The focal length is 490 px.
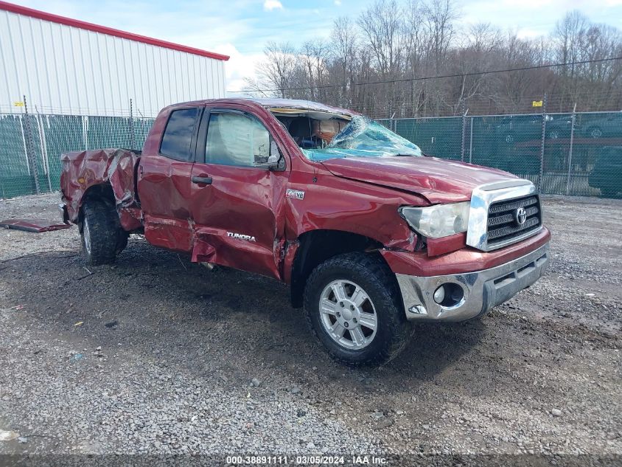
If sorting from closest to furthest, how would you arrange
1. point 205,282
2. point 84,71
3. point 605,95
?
point 205,282
point 84,71
point 605,95

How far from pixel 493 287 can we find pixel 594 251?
4.63 m

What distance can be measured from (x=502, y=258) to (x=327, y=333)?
4.59ft

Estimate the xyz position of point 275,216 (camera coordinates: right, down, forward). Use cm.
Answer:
(-29, -14, 400)

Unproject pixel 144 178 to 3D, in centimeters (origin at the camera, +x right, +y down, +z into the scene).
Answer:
(-180, -60, 526)

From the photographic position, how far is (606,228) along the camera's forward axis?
8.79 meters

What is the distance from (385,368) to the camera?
12.1 ft

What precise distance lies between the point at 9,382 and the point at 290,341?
2.13 m

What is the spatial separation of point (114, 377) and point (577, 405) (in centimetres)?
322

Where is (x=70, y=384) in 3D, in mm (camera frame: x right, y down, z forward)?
(-1746, 1090, 3524)

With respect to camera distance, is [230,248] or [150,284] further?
[150,284]

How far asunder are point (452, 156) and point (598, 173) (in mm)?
3941

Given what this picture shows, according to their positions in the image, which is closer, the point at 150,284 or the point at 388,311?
the point at 388,311

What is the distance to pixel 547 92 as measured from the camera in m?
32.8

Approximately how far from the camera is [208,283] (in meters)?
5.77

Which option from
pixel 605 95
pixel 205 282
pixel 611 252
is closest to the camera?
pixel 205 282

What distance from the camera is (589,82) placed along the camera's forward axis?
99.5ft

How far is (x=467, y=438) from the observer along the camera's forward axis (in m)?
2.84

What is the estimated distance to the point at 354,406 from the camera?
322cm

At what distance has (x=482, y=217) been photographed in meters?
3.39

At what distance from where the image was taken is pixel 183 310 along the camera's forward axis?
4940mm

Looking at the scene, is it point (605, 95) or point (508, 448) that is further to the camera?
point (605, 95)

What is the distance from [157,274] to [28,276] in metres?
1.64
